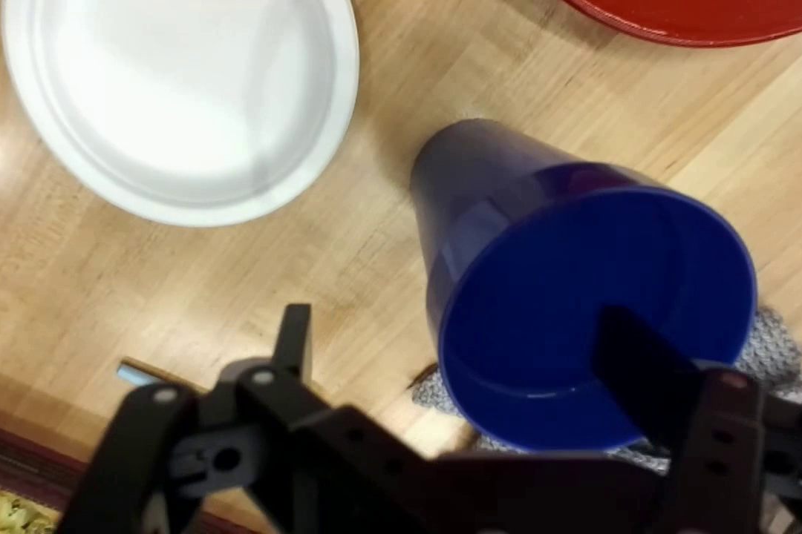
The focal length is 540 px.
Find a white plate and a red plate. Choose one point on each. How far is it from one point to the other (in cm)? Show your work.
White plate: at (188, 93), depth ≈ 25.7 cm
Red plate: at (686, 23), depth ≈ 23.7 cm
Offset across the image ≈ 22.4 cm
Depth offset = 25.7 - 23.7 = 2.0 cm
Straight-line distance = sqrt(offset across the image^2 + depth offset^2) = sqrt(22.4^2 + 2.0^2) = 22.5 cm
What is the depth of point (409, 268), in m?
0.311
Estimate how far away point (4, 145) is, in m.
0.273
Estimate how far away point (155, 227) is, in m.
0.295
